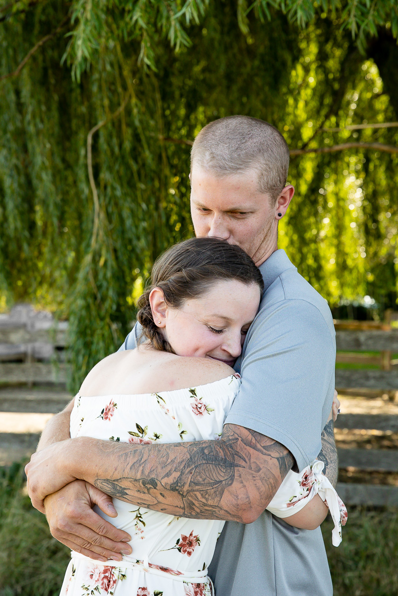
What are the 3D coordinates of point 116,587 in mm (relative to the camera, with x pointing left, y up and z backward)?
(178, -622, -1068)

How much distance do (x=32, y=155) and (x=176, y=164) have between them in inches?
33.5

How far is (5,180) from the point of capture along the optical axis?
2938mm

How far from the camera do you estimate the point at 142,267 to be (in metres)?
2.76

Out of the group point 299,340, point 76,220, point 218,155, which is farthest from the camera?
point 76,220

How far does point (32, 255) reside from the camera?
11.1 ft

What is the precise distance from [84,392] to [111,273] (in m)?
1.38

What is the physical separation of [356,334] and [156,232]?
2257 millimetres

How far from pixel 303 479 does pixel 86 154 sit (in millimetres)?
2183

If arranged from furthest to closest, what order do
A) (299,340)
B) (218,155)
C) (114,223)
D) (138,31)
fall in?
1. (114,223)
2. (138,31)
3. (218,155)
4. (299,340)

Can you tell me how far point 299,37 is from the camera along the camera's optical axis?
11.2 feet

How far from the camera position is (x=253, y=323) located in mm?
1173

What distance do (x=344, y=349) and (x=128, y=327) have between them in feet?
7.37

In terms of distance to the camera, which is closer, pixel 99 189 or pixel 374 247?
pixel 99 189

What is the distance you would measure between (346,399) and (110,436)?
7.18 m

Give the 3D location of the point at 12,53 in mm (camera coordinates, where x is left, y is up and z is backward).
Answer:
(1077, 1416, -2873)

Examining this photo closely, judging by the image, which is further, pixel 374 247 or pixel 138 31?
pixel 374 247

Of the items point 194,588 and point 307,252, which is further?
point 307,252

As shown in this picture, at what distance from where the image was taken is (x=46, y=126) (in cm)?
286

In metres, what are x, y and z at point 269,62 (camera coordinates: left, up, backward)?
(-0.46, 1.52, -3.20)

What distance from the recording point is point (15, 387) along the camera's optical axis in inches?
194

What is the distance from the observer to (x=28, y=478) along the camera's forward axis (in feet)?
3.86

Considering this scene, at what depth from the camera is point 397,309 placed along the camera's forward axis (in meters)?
10.4
